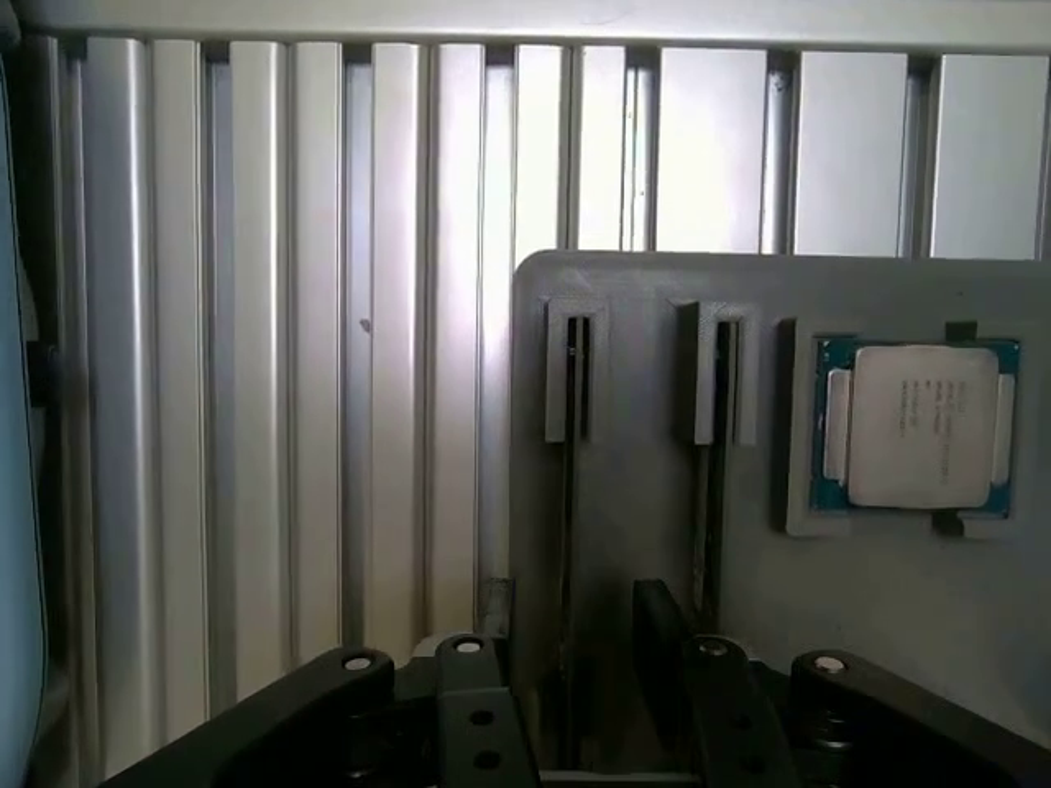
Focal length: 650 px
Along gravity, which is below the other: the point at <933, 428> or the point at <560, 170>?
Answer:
point at <560, 170>
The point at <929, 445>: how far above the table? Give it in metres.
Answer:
0.023
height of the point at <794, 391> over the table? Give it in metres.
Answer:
0.019
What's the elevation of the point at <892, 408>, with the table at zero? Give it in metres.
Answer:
0.023
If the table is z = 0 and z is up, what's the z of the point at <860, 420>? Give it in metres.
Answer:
0.022
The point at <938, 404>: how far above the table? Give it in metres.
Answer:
0.023
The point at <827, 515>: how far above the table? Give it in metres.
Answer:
0.019
